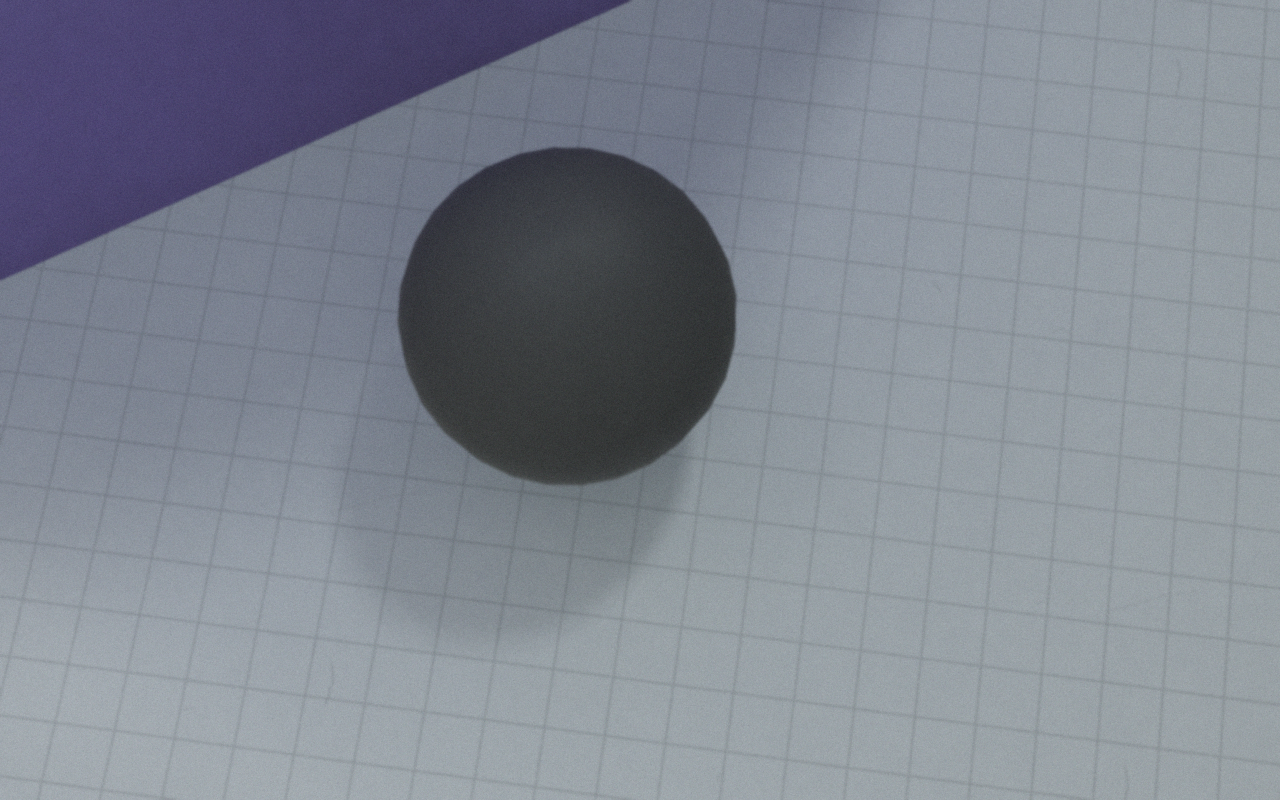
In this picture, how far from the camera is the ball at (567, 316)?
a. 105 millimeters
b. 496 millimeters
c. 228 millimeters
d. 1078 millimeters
b
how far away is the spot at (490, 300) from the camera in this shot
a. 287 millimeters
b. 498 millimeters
b
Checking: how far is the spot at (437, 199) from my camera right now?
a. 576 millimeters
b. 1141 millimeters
a
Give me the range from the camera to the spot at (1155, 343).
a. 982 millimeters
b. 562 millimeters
b
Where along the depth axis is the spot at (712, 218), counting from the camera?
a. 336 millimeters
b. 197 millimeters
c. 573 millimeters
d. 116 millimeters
c
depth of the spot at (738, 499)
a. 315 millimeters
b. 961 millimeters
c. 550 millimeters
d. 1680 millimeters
c
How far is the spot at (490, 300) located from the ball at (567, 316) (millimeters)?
15 millimeters
